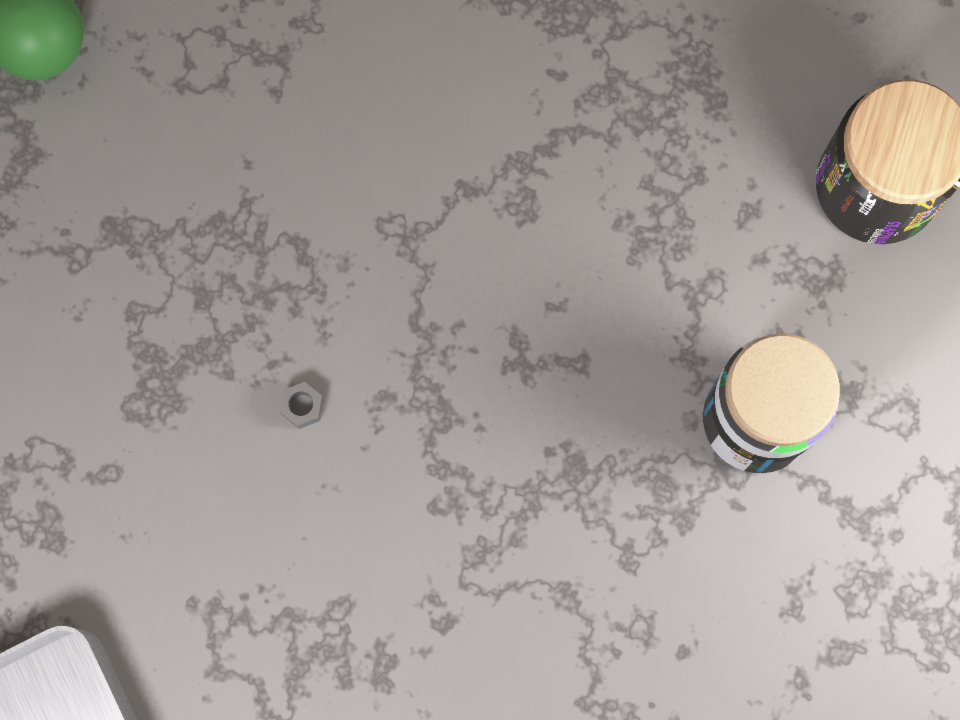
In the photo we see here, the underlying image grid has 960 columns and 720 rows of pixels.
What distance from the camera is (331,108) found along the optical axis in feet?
4.09

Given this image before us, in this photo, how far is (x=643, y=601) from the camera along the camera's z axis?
117.7 cm

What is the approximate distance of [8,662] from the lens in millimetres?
1161

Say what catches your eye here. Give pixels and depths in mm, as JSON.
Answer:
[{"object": "nut", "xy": [295, 393], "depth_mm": 1195}]

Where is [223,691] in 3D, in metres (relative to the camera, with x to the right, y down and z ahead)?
(-0.165, 0.213, 1.168)

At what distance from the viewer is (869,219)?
1171mm

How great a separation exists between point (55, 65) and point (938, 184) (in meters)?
0.58

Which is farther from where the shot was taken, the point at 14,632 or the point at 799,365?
the point at 14,632

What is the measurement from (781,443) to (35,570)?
48.7cm

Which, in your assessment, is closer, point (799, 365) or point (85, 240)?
point (799, 365)

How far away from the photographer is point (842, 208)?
118.5 cm

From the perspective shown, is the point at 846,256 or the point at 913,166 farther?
the point at 846,256

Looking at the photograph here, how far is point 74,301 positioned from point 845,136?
517 mm

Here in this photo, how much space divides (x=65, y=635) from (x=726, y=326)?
476mm

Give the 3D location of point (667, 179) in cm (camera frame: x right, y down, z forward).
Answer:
(12.7, -12.2, 123.3)

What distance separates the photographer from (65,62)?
121.7 centimetres

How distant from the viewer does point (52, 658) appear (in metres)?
1.17

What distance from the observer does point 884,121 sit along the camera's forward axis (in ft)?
3.71
